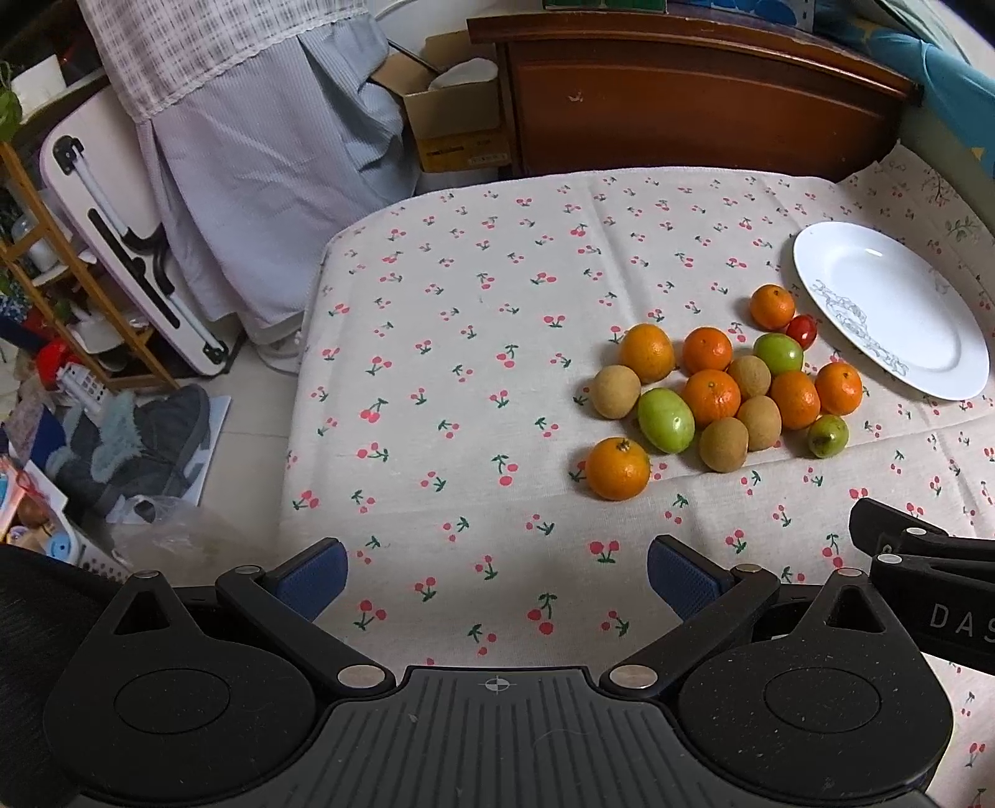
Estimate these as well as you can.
Input: Taking x to grow rightward, would the offset dx = x_object - x_centre for the dark wooden headboard at pixel 692,85 be negative or positive?
Output: Positive
Input: Sliding the white plate at pixel 879,293 straight sideways out of the frame, which way is the shorter trip, right or left?
Output: Right
